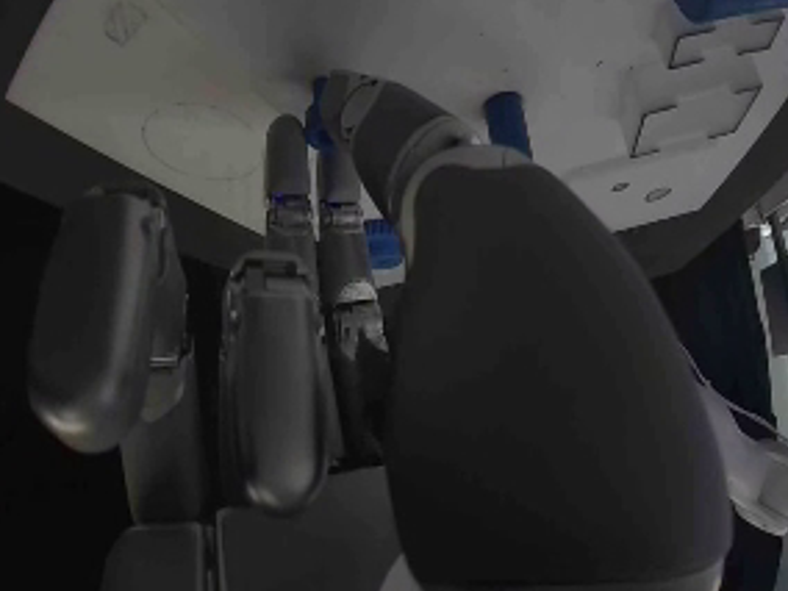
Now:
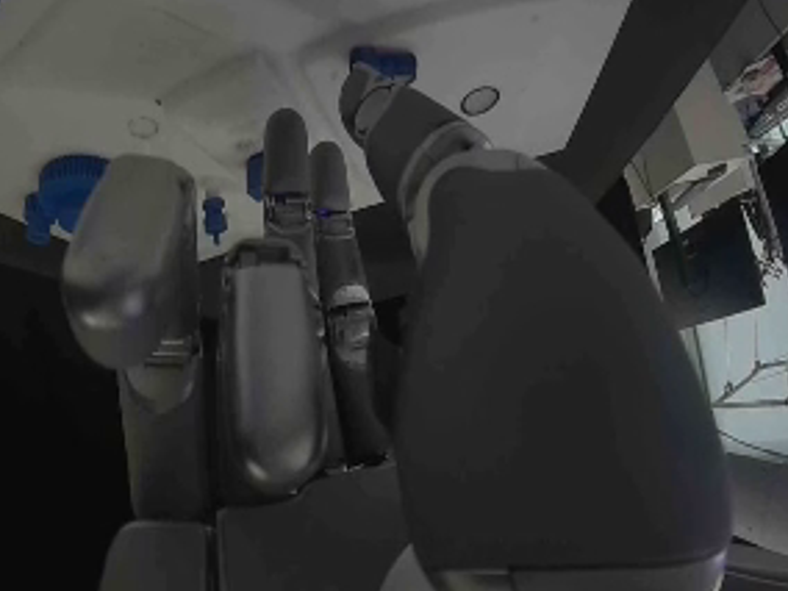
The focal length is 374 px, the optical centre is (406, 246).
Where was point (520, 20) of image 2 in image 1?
[693, 157]
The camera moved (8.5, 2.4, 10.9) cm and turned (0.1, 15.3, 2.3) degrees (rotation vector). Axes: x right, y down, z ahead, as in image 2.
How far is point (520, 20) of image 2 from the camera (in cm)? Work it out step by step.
Same point in image 1: (693, 157)
Lens distortion: too large to triangulate
Depth by eye: about 14.9 cm
